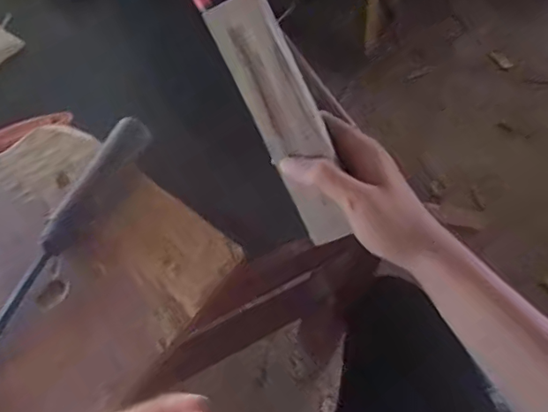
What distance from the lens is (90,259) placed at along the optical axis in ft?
1.24

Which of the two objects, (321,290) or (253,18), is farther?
(321,290)

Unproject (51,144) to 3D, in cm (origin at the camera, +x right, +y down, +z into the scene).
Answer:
(-19.0, -5.3, 42.2)

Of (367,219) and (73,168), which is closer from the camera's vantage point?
(367,219)

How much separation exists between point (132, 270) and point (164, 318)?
0.04m

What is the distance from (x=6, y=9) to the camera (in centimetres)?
53.2

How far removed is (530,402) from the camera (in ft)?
1.26

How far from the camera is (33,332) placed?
354 millimetres

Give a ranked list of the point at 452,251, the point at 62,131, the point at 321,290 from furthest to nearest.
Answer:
1. the point at 321,290
2. the point at 62,131
3. the point at 452,251

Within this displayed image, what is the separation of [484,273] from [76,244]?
0.999 ft

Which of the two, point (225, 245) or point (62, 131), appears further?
point (62, 131)

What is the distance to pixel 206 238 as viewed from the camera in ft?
1.29

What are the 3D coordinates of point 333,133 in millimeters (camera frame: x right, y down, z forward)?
(47, -59, 407)

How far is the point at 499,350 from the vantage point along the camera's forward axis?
1.264 feet

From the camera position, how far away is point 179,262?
15.14 inches

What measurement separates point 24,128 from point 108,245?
154 mm

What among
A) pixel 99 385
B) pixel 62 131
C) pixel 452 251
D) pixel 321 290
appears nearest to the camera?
pixel 99 385

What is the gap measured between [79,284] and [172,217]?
83 mm

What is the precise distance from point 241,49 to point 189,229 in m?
0.14

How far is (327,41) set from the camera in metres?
1.09

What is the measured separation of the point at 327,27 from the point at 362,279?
2.170ft

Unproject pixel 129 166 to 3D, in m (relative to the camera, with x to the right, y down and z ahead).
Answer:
(-0.117, -0.032, 0.403)

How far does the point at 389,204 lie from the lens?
366 mm
